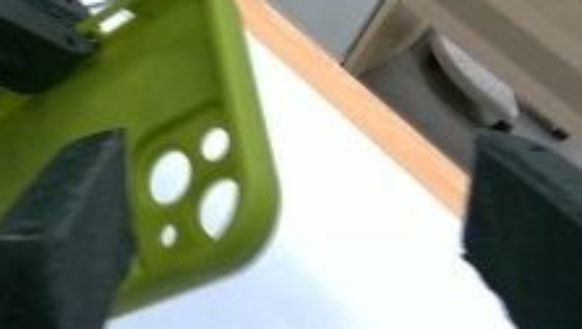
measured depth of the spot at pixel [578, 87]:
1.358 metres.
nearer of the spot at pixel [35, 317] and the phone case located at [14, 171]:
The spot at pixel [35, 317].
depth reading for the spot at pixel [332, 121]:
0.460 metres.
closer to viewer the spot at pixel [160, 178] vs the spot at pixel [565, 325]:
The spot at pixel [565, 325].
